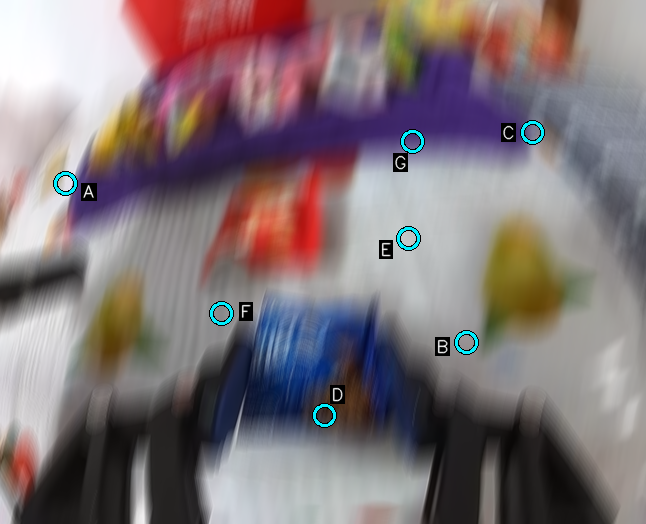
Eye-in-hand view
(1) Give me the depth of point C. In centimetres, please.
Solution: 20 cm.
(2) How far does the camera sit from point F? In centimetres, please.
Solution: 15 cm.
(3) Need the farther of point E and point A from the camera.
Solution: Point A.
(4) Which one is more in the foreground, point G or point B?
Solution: Point B.
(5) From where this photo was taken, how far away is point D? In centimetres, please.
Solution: 9 cm.
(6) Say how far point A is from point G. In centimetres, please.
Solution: 40 cm.
